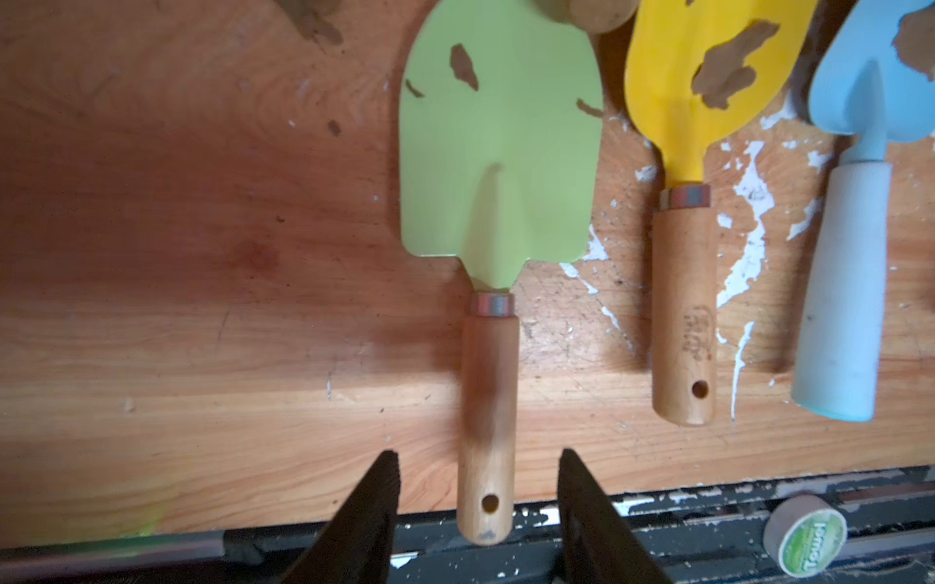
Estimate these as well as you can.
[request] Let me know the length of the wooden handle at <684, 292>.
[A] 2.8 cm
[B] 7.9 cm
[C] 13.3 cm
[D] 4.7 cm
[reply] [B] 7.9 cm
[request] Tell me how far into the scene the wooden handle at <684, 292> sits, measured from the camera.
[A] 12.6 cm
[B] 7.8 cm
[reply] [A] 12.6 cm
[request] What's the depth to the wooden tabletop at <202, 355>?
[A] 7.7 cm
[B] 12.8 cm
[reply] [B] 12.8 cm
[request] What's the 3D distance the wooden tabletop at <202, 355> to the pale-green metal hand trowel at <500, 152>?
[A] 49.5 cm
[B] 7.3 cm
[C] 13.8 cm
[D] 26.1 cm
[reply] [C] 13.8 cm
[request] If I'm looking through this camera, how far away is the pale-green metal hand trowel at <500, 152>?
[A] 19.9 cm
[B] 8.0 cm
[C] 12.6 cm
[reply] [C] 12.6 cm
